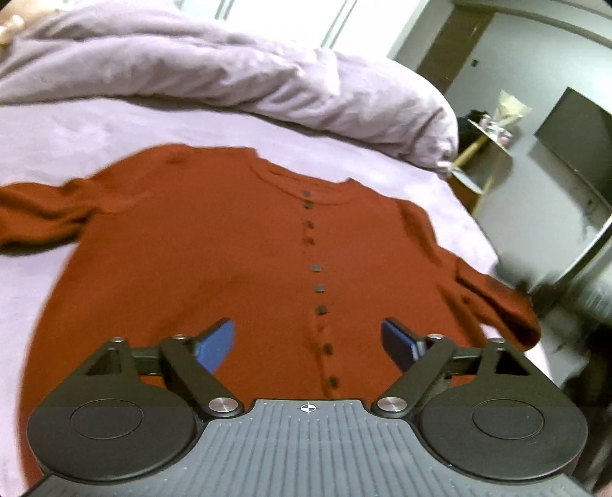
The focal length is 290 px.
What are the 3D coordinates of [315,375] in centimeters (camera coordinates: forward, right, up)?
(20.8, 0.8, -9.6)

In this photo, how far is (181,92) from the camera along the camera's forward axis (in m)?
0.471

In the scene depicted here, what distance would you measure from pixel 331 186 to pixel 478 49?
3202mm

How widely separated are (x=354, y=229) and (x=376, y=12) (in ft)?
6.890

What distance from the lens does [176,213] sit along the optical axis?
26.7 cm

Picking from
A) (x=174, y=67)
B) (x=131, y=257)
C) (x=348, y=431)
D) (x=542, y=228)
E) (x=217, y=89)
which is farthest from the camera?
(x=542, y=228)

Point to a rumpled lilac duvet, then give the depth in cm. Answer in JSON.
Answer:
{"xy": [229, 72], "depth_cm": 46.6}

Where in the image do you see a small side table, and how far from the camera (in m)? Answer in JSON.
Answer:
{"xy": [486, 152], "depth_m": 1.924}

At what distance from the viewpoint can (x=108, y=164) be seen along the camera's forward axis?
297 millimetres

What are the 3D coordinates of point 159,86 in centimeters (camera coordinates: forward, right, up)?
(44.2, -28.9, 32.6)

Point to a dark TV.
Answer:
(574, 133)

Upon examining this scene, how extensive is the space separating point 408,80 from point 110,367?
0.774 metres

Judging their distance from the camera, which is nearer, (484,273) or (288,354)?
(288,354)

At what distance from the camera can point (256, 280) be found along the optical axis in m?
0.255

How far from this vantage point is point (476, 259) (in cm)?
49.0

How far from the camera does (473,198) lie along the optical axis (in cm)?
195.9

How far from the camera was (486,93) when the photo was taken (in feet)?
6.568

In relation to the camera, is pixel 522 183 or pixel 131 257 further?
pixel 522 183

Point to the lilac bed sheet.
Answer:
(57,138)

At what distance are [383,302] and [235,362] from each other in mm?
176

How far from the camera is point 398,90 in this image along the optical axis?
1.921 feet
